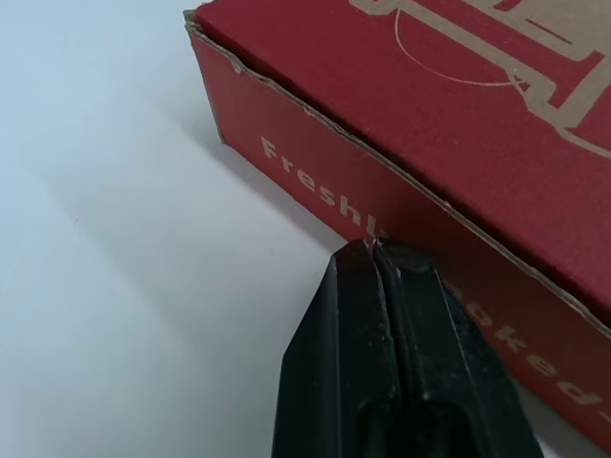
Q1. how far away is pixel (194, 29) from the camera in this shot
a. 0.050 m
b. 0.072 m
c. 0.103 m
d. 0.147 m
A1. c

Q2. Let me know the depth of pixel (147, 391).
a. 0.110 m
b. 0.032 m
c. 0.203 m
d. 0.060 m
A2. a

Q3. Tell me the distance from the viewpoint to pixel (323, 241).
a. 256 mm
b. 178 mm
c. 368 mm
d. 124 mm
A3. d

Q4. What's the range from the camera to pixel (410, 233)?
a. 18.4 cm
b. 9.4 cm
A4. b

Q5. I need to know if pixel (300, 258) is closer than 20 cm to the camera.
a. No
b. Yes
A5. b

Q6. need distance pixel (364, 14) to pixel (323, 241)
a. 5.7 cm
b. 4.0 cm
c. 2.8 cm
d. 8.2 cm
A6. a

